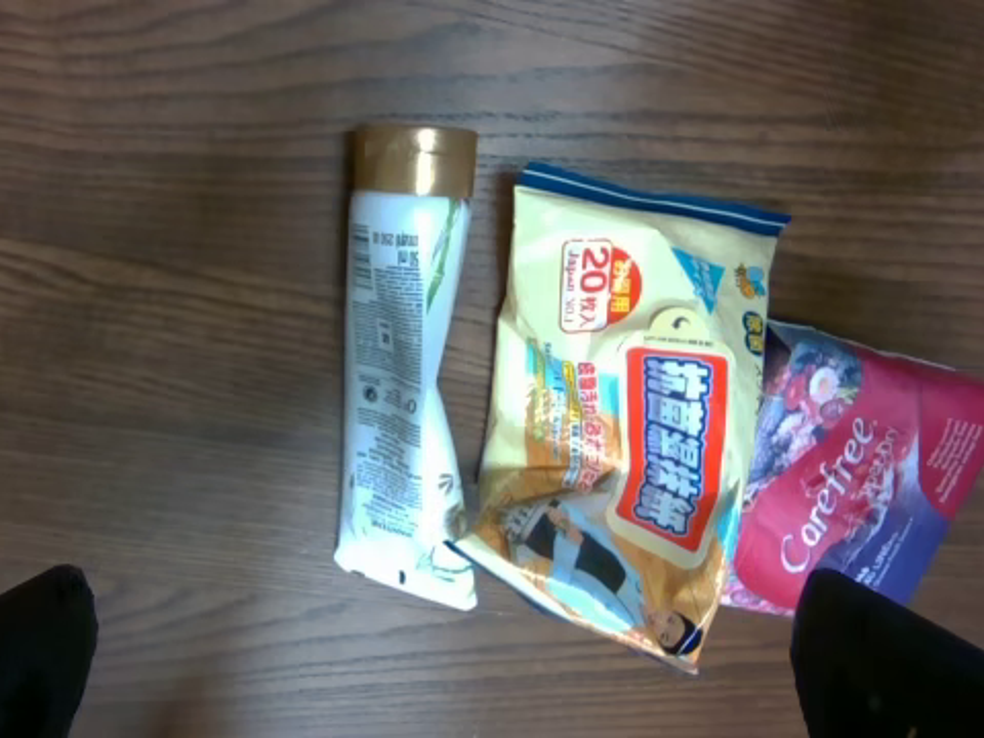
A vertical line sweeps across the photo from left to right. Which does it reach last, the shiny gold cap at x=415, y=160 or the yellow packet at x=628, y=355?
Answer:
the yellow packet
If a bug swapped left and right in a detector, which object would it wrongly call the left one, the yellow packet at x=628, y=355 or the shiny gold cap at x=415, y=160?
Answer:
the yellow packet
